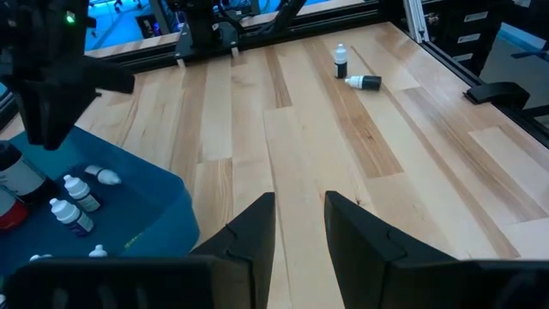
What's the range from the camera to the spot at pixel (x=367, y=155) in meters? 0.306 metres
Depth of the spot at pixel (x=462, y=80) from the viewer in meters? 0.377 metres
Work out how far the spot at pixel (x=220, y=112) is from the camera's viewpoint. In meters, please. 0.409 metres
